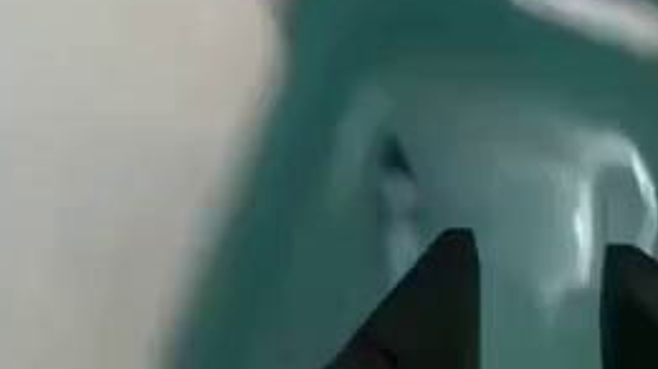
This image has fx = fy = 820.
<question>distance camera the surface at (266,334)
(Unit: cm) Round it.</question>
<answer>19cm</answer>
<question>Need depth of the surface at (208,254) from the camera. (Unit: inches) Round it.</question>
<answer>8in</answer>
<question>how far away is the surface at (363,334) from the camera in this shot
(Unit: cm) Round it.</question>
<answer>8cm</answer>
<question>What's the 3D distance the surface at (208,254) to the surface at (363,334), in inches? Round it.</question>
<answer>5in</answer>
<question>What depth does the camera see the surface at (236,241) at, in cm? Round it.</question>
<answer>20cm</answer>
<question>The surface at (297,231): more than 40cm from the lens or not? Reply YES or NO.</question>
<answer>NO</answer>
